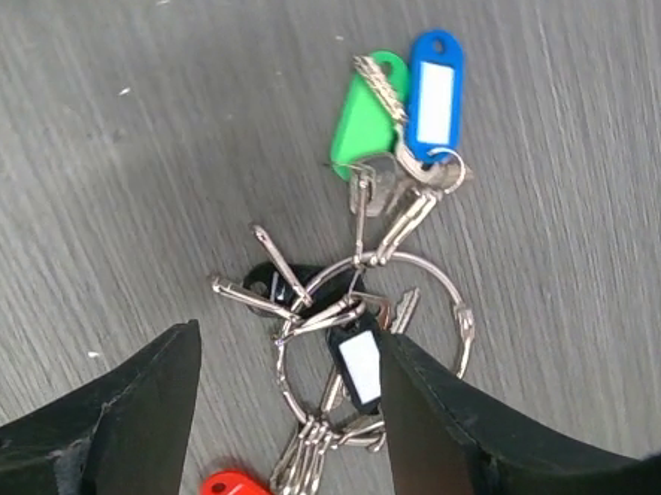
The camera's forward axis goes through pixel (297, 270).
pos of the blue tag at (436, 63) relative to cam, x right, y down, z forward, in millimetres (51, -77, 216)
